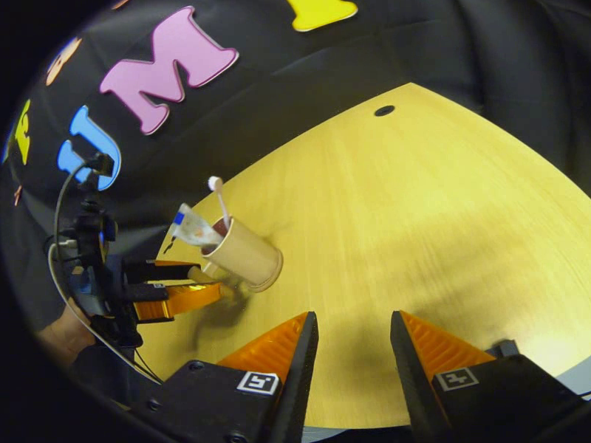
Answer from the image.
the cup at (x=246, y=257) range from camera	32.0 cm
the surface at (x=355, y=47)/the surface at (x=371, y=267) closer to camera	the surface at (x=371, y=267)
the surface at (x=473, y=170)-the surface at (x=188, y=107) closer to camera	the surface at (x=473, y=170)
